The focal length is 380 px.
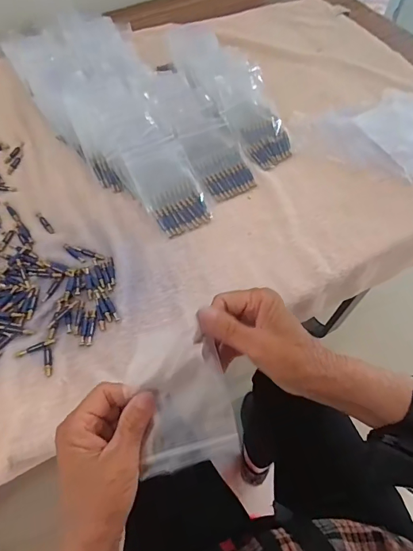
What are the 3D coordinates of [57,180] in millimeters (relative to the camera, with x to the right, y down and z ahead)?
(-202, -129, 511)

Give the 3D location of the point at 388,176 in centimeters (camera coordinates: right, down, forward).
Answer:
(24.0, -13.0, 49.6)

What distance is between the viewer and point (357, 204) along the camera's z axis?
1.601 feet

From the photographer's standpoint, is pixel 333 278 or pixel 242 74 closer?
pixel 333 278

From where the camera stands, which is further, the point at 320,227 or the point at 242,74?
the point at 242,74

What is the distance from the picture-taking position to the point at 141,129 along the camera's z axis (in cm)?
48.3

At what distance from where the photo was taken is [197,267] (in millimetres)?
445

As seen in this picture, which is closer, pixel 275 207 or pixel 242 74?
pixel 275 207

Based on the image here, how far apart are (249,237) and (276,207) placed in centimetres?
5.8

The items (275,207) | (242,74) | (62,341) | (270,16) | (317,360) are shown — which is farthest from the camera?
(270,16)

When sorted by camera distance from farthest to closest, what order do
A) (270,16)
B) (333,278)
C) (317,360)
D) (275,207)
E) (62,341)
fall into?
(270,16)
(275,207)
(333,278)
(62,341)
(317,360)

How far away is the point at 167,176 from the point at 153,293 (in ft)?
0.522

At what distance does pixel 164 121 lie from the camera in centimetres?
49.8

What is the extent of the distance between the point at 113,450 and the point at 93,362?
0.429ft

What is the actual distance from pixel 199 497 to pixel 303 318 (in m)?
0.346

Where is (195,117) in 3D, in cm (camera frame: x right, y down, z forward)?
(-1.5, -21.8, 51.7)

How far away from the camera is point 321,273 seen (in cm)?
43.4

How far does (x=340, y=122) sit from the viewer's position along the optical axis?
54.8 centimetres

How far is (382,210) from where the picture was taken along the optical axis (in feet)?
1.575

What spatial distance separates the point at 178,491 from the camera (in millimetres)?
587

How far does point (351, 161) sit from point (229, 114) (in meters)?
0.181

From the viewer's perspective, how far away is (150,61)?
2.098ft

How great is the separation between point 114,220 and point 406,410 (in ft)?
1.209
